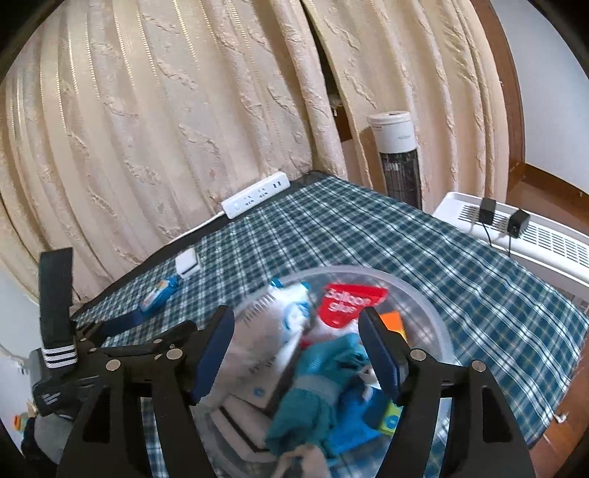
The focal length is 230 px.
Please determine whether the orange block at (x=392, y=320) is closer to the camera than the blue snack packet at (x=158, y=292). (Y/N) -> Y.
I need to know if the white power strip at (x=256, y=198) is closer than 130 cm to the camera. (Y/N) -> Y.
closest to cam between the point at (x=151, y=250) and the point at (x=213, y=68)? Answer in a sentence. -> It looks like the point at (x=213, y=68) is nearer.
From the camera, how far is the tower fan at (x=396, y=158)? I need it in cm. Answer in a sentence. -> It's 54 cm away.
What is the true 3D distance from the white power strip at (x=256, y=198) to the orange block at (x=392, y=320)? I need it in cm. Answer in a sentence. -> I get 48 cm.
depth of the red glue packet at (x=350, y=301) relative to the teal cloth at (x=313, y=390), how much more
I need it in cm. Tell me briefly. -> Around 9 cm deeper.
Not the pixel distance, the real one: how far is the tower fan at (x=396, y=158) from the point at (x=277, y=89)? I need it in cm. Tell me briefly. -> Best guess: 37 cm.
